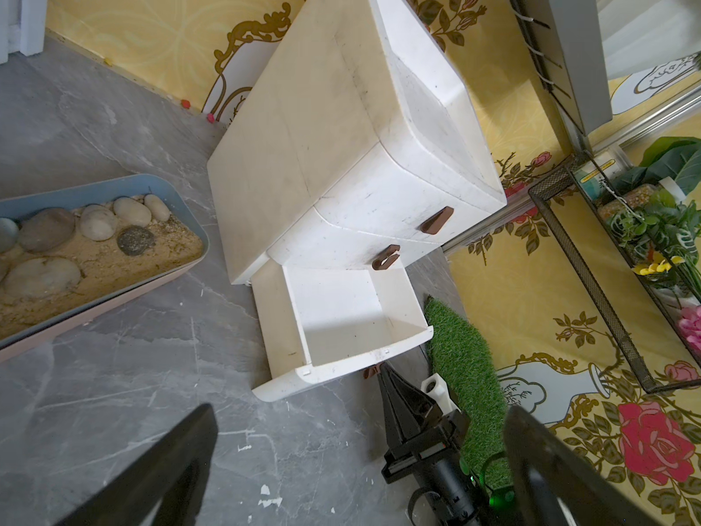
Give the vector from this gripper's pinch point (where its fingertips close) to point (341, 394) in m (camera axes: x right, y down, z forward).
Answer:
(-0.013, 0.108, 0.281)

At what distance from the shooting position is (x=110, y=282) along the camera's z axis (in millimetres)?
225

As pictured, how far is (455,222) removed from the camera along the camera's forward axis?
0.359 metres

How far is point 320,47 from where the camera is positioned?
24.3 cm

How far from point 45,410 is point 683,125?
3.465 ft

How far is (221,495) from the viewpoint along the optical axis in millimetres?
248

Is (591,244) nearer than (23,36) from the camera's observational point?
No

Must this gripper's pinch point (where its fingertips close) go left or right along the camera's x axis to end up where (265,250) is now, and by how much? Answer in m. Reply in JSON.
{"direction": "left", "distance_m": 0.085}

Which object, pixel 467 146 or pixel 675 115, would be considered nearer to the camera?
pixel 467 146

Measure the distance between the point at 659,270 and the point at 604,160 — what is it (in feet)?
0.759

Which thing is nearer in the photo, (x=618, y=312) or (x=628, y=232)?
(x=628, y=232)

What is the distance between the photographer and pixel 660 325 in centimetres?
57.0

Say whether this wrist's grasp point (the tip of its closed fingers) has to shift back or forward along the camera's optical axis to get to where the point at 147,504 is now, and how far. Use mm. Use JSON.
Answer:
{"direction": "back", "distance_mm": 25}

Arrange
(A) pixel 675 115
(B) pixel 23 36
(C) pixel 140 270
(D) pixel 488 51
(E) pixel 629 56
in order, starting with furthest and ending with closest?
(A) pixel 675 115
(D) pixel 488 51
(E) pixel 629 56
(B) pixel 23 36
(C) pixel 140 270

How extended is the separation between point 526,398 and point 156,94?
918 mm

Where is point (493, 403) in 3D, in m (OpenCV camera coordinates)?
(0.302, 0.277, 0.620)

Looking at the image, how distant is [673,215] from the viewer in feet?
1.621

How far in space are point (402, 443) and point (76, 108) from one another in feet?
1.583

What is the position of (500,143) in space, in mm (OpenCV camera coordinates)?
(328, -243, 626)

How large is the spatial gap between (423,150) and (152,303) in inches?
10.43

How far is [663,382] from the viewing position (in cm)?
55.6

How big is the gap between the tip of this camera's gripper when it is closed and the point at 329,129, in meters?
0.201

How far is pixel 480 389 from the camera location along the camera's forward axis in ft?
2.016

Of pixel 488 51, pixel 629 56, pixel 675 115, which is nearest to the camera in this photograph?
pixel 629 56

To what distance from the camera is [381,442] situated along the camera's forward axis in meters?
0.389

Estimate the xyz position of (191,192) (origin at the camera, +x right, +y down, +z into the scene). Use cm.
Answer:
(-19.0, -7.9, 35.3)

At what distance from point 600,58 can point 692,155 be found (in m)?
0.376
